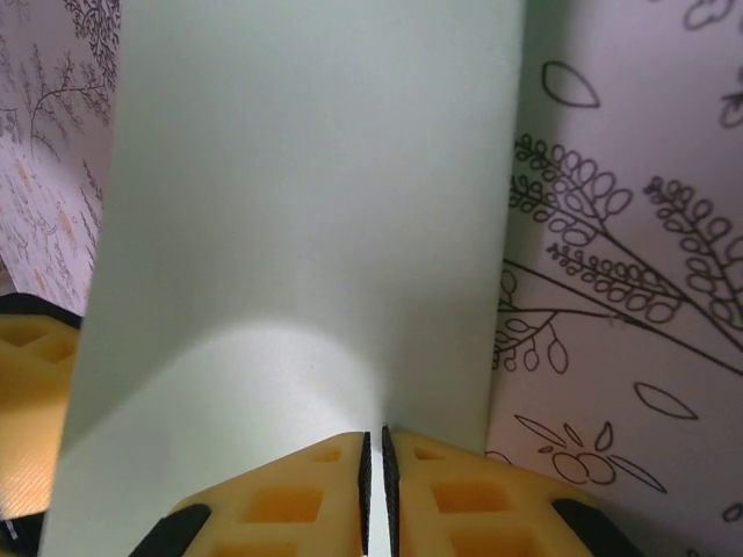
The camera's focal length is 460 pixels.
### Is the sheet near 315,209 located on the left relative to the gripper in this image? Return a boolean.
true

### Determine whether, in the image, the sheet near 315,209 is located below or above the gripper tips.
above

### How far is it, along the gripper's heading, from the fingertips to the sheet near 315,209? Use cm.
0.9

